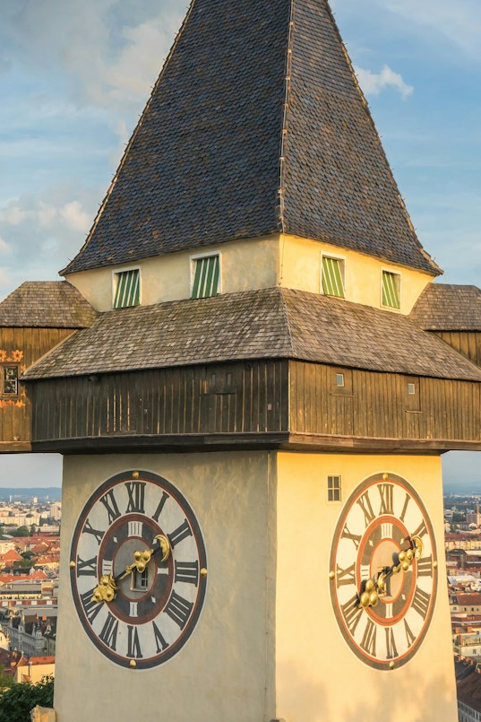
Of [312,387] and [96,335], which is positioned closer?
[312,387]

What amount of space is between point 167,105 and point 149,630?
9079 mm

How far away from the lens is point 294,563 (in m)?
15.3

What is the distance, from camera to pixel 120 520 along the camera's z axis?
17.2 meters

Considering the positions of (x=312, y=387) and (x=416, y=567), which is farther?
(x=416, y=567)

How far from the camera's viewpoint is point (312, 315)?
15852 mm

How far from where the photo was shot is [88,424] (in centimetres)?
1672

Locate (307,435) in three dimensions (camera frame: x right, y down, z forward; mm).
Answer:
(893, 989, 14726)

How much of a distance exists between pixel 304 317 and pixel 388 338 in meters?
1.95

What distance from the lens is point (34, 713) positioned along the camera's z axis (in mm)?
17763

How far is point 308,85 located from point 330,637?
29.0ft

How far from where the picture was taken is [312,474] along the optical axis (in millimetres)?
15827

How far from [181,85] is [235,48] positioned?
1204mm

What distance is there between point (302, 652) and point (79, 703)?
4.34m

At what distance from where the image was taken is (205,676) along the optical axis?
51.5ft

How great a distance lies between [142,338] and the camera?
1673cm

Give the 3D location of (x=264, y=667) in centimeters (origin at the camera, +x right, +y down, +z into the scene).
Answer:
(33, 417, 1500)

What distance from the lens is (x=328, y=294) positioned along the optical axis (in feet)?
55.4

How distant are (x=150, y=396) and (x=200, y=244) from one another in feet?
8.54

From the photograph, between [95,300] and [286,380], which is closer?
[286,380]

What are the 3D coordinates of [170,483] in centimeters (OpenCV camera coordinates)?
(-105, 184, 1656)
